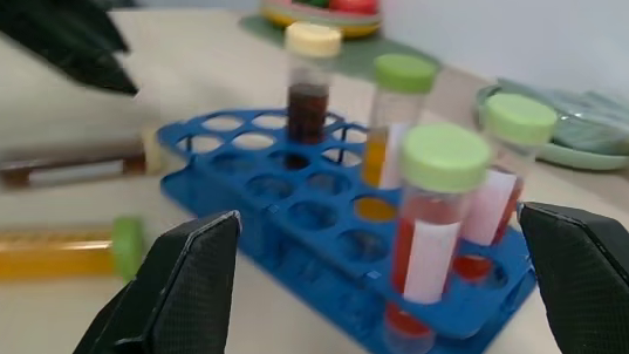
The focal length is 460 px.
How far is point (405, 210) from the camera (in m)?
0.187
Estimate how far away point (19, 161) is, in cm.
29.6
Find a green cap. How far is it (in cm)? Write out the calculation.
Pixel: (445, 158)
Endpoints: (402, 147), (486, 168)
Span in pixels = √((486 − 402)² + (168 − 147)²) = 87 px
Real span ≈ 3.2 cm
Depth = focal length × real span ÷ span in pixels = 460 × 3.2 ÷ 87 = 16.9 cm
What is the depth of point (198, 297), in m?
0.077
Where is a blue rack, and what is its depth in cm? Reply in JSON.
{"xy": [294, 193], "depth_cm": 26.4}
